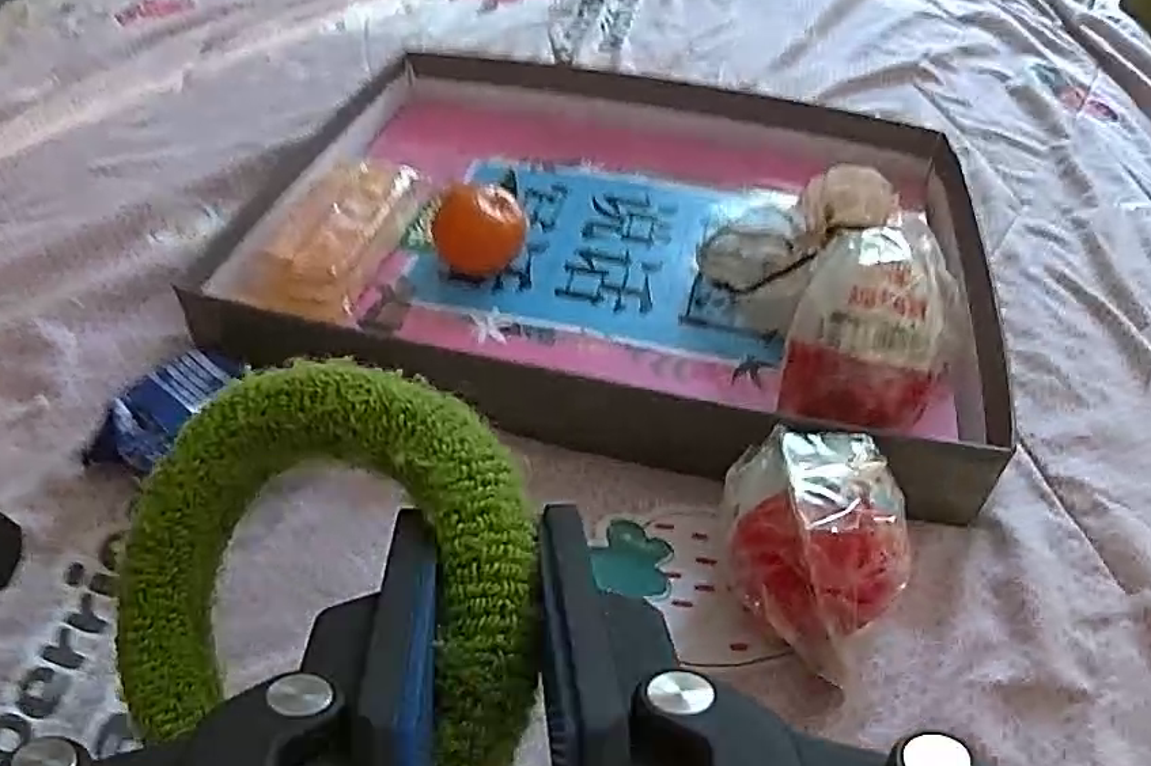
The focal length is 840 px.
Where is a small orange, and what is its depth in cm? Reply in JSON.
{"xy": [481, 230], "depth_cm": 32.8}
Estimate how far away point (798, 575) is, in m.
0.181
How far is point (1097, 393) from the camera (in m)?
0.277
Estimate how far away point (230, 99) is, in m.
0.476
